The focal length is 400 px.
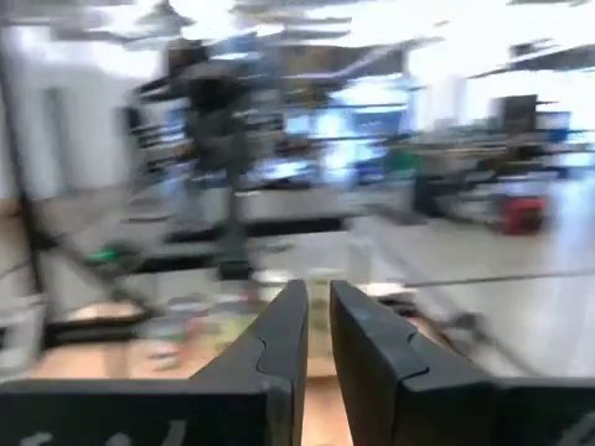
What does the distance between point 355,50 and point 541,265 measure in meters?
3.339

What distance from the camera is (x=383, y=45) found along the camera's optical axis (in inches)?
203.50

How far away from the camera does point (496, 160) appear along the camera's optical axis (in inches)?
191.27

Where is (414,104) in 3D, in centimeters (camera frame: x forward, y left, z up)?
(532.3, -153.0, 154.8)

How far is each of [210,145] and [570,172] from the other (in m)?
5.548

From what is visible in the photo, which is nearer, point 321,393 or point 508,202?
point 321,393

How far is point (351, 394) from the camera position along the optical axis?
0.087 meters

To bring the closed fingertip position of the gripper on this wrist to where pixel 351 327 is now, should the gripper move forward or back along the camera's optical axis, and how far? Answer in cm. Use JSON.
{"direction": "back", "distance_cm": 2.5}

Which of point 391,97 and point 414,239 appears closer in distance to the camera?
point 414,239

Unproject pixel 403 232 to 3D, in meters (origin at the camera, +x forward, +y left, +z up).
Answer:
(4.582, -1.191, -0.106)

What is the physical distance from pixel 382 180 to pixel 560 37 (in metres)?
2.502

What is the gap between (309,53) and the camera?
507.9cm

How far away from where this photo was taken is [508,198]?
461.0 centimetres

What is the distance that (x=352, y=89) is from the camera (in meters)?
5.288

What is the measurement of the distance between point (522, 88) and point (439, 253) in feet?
7.886

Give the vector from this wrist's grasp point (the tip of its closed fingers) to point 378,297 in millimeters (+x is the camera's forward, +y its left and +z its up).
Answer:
(788, -172, -147)

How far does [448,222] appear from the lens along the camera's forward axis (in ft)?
16.430

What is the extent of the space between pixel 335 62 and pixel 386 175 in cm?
161.9

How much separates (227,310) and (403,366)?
55.0 cm

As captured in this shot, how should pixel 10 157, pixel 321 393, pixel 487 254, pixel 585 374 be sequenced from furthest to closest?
pixel 487 254, pixel 585 374, pixel 10 157, pixel 321 393

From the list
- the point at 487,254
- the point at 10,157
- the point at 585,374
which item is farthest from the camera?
the point at 487,254

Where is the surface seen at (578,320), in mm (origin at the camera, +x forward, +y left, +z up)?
(2606, -1794, -622)

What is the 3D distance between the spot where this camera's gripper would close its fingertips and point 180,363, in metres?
0.559

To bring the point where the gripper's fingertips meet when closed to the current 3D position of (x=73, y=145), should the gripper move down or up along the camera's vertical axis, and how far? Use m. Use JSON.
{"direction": "up", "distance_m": 0.956}

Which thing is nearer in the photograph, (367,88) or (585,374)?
(585,374)

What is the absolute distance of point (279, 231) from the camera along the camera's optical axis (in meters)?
1.145

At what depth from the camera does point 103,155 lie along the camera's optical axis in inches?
194.86
